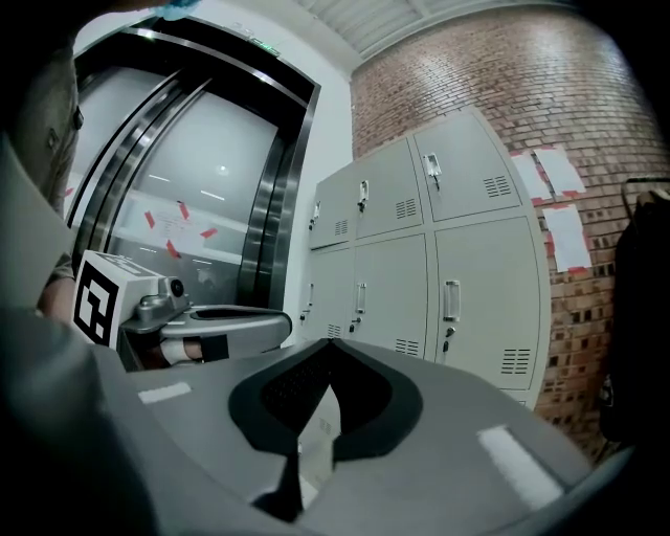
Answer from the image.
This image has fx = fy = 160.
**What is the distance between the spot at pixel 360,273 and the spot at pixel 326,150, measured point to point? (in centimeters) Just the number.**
108.2

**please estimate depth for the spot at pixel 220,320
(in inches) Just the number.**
4.1

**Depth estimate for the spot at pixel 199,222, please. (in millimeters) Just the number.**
658

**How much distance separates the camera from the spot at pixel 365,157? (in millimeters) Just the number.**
676

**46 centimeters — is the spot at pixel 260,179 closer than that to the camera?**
no

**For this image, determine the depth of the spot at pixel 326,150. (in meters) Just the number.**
1.094

